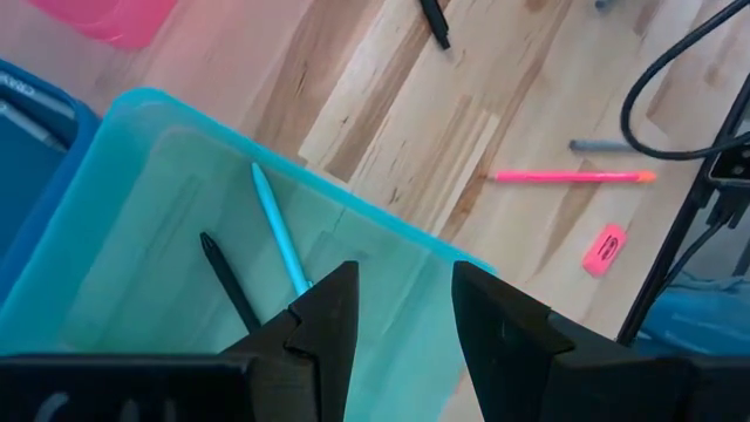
To help a person at the camera spot the teal pen at (279, 230), should I tell them it's right or left of the grey pen at (16, 117)? Answer: right
Suppose a toy car drives from the dark pen at (227, 279) straight to the photo's right side. Does it have to cross the middle of the photo? Answer: yes
To put the grey pen at (16, 117) on the opposite side of the dark pen at (227, 279) in the camera's view, should it be moved right or left? Answer: right
